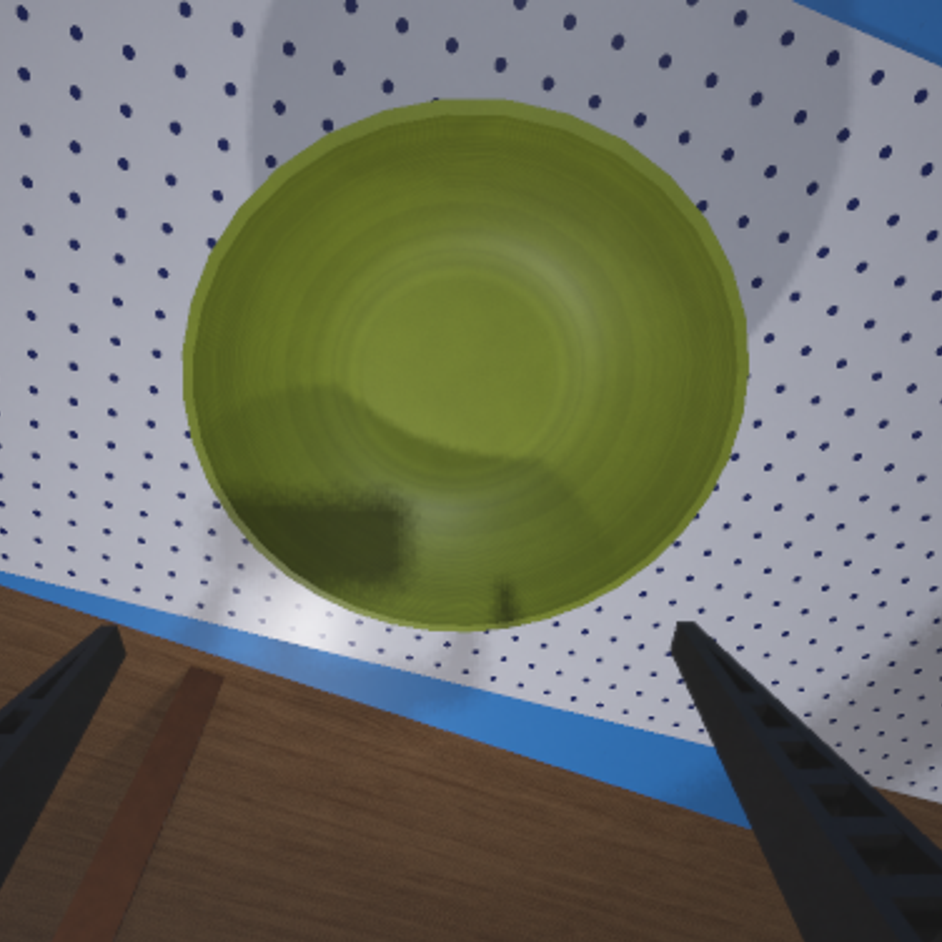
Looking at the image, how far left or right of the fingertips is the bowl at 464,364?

right by 1.9 cm

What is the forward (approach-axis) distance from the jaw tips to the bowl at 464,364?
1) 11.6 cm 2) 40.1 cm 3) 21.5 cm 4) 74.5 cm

1

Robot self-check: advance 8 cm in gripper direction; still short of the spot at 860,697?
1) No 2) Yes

2

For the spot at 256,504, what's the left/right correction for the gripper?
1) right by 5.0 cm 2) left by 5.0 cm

2

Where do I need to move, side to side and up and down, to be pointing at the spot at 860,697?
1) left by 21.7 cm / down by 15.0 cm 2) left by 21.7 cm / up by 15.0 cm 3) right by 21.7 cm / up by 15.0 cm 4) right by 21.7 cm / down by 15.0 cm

4

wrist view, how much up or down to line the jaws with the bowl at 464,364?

up by 1.6 cm

